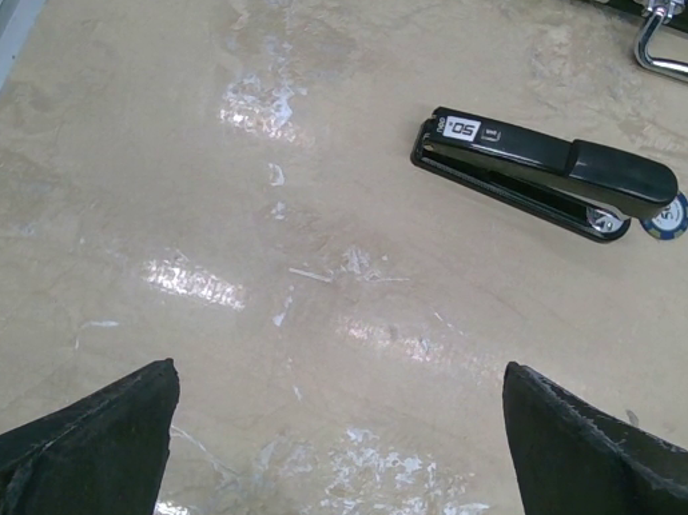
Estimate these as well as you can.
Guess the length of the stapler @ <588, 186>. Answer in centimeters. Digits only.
14
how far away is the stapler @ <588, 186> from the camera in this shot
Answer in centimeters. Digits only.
32
